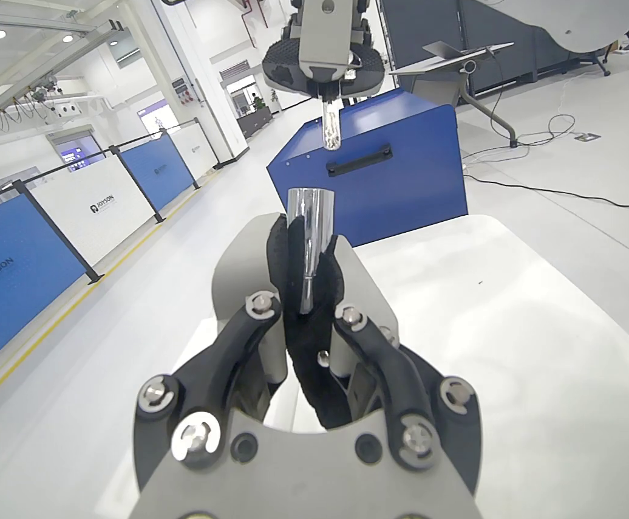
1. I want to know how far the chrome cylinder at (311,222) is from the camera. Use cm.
11.7
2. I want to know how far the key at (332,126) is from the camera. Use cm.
12.1
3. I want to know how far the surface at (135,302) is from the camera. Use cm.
228.3
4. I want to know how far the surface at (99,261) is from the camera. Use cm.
326.3
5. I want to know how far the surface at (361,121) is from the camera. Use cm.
73.6
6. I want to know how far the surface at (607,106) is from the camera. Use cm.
220.1
